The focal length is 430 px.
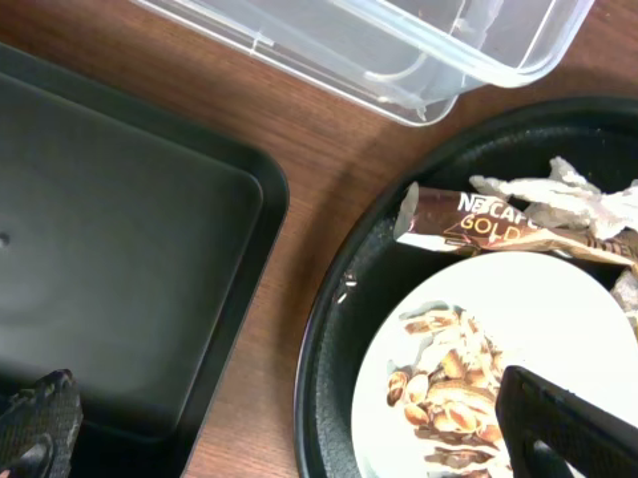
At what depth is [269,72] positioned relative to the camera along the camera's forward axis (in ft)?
0.813

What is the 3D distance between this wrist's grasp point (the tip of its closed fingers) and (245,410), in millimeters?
181

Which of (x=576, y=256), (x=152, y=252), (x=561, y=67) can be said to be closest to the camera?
(x=152, y=252)

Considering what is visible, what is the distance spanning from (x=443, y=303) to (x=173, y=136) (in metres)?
0.188

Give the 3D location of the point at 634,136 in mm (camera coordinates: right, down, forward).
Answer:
(206, -67, 293)

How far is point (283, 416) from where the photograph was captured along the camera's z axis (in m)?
0.263

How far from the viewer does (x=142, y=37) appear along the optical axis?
9.16 inches

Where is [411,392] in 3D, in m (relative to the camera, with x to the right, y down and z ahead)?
(0.056, 0.093, 0.265)

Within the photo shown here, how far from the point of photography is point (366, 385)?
25.7cm

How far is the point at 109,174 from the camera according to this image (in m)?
0.231

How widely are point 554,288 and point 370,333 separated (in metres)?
0.120

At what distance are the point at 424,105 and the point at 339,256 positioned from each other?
106 millimetres

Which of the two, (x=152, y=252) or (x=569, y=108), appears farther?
(x=569, y=108)

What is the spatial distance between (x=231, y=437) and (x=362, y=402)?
8.1 cm

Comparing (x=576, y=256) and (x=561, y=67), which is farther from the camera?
(x=561, y=67)

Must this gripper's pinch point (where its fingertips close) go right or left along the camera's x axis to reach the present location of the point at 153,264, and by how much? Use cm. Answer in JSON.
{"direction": "left", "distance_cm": 8.7}

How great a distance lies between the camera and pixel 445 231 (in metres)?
0.246

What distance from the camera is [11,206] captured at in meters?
0.222

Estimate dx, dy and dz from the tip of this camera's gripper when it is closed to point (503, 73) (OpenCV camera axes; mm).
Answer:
(73, -94, 65)

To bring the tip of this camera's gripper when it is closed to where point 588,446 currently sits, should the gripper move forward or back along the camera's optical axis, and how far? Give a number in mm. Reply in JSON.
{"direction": "back", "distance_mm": 25}

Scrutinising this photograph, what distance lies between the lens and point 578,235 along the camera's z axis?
25.1cm

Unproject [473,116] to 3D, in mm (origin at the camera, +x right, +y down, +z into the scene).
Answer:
(96, -77, 276)

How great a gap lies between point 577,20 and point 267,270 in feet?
0.604

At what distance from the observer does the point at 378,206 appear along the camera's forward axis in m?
0.248

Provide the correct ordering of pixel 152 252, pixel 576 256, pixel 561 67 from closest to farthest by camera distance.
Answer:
pixel 152 252, pixel 576 256, pixel 561 67
